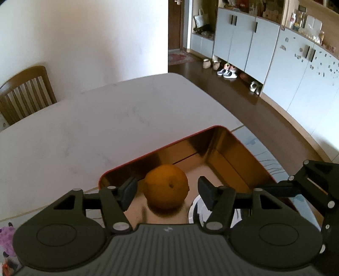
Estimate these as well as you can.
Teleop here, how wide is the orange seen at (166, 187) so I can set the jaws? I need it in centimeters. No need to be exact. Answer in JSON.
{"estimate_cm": 5}
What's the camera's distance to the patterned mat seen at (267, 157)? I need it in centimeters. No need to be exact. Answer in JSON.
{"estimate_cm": 26}
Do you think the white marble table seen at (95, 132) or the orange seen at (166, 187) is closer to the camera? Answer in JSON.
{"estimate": "orange"}
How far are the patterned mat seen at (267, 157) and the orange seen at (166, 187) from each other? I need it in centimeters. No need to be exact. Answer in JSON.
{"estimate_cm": 21}
